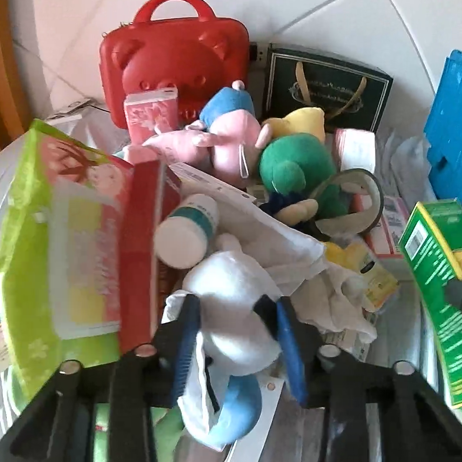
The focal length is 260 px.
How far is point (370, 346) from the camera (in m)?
0.224
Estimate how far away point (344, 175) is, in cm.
26.8
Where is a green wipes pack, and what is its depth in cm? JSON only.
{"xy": [56, 255], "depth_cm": 11.0}
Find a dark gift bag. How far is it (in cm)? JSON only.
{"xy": [324, 88], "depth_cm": 44.6}
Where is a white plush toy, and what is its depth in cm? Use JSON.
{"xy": [232, 293], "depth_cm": 11.8}
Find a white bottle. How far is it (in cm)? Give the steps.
Position in the image: (188, 232)
Edge pixels: (170, 213), (207, 249)
Span in pixels = √((207 − 170)² + (249 − 213)²) = 52 px
Actual span ≈ 2.9 cm
Distance = focal length × actual span ÷ span in pixels = 260 × 2.9 ÷ 52 = 14.5 cm
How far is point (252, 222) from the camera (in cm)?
17.2
